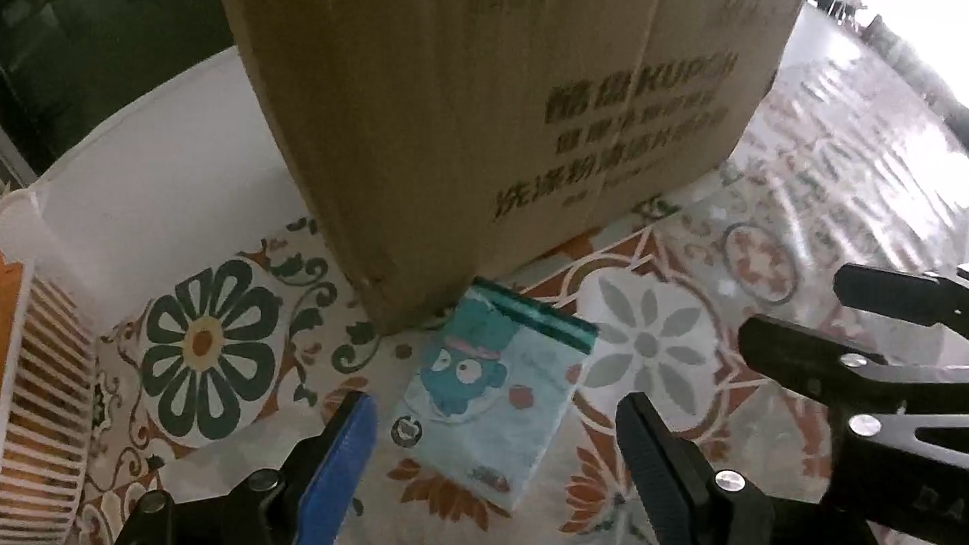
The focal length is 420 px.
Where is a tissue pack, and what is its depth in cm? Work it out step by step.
Position in the image: (494, 400)
Opposite edges: (421, 354), (559, 423)
Size in the image = √((559 − 421)² + (423 − 354)²) = 154 px
Actual size ≈ 5.3 cm
Depth = focal length × actual size ÷ size in the image = 420 × 5.3 ÷ 154 = 14.5 cm
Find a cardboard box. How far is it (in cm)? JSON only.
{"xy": [501, 89], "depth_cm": 9.3}
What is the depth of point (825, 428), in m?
0.153
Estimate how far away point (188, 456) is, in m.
0.141
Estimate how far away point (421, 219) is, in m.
0.118
